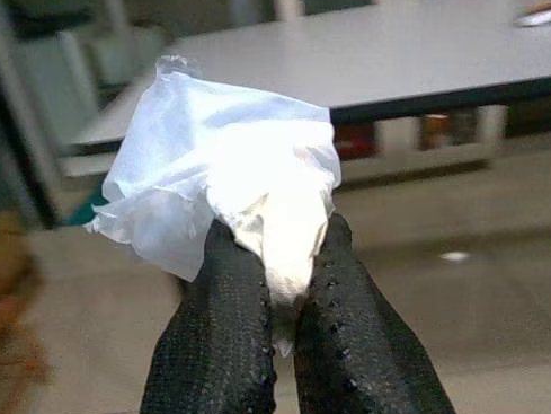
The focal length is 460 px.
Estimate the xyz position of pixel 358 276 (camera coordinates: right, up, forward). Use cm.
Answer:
(1.3, -1.1, 7.4)

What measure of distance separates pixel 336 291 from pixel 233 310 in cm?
1.7

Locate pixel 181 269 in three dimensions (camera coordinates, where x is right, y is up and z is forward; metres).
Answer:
(-0.023, -0.015, 0.110)

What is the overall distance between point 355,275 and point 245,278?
0.059 ft

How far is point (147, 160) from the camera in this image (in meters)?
0.119

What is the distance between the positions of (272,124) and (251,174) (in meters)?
0.027

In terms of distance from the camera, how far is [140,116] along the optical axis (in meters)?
0.131

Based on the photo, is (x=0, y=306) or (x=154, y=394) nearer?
(x=154, y=394)

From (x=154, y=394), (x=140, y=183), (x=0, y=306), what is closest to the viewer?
(x=154, y=394)

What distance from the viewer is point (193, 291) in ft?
0.226

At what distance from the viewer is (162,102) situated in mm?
130

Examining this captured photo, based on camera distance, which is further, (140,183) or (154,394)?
(140,183)

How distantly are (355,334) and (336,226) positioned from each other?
0.029m

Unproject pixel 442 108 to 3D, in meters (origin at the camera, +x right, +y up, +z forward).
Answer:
(0.182, 0.108, 0.509)

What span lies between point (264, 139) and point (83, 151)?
0.490 m

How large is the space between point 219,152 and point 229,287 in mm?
47

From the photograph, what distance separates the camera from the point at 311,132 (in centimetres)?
11.3

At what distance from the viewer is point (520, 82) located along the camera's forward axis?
48.6 centimetres

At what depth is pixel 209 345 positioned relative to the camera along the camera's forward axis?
60 millimetres

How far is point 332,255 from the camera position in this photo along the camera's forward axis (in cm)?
7.9

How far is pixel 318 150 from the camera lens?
4.26 inches

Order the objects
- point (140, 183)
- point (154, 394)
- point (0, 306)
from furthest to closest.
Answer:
point (0, 306) > point (140, 183) > point (154, 394)
